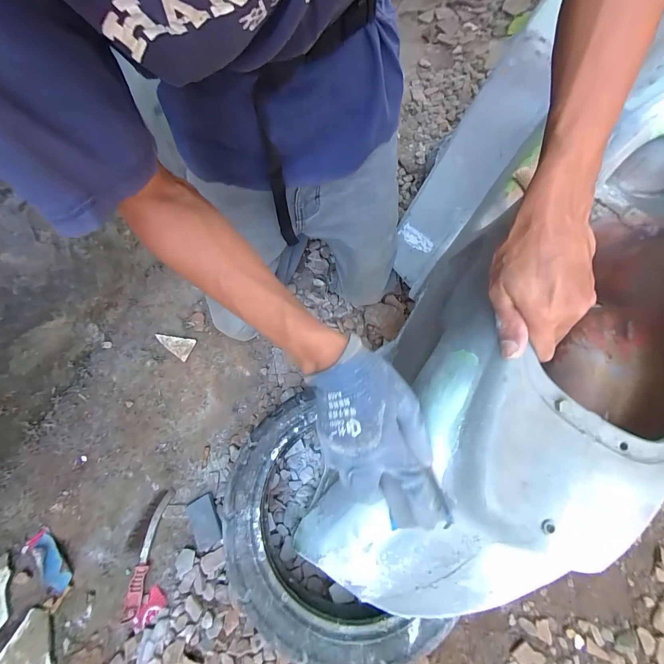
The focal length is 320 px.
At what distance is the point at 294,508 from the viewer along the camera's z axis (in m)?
0.665

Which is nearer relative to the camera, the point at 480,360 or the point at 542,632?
the point at 480,360

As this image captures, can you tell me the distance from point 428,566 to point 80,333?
0.785 m

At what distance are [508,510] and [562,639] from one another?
1.804 feet

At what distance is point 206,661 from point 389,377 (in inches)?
26.77

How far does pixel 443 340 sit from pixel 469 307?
0.050m

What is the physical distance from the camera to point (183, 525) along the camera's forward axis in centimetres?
66.8

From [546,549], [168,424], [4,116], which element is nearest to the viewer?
[4,116]

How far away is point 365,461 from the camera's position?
299 mm

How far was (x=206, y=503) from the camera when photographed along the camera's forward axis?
0.668 metres

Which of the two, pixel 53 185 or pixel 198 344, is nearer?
pixel 53 185

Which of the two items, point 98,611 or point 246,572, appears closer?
point 246,572

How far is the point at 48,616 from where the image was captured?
588 mm

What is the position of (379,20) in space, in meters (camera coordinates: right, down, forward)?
(0.057, -0.378, 0.386)

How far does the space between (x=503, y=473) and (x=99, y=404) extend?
80.9 centimetres

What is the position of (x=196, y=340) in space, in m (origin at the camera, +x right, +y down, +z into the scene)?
(-0.344, 0.022, 0.806)

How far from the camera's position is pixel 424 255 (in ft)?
2.431

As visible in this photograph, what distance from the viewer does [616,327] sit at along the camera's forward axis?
0.451 metres

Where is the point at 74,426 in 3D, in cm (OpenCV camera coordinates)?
(-56.5, 20.7, 69.8)

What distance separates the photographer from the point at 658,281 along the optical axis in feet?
1.499

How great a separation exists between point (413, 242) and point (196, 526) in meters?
0.779

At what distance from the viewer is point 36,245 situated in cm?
56.7

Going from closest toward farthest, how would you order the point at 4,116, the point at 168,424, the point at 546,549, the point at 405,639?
the point at 4,116, the point at 546,549, the point at 405,639, the point at 168,424
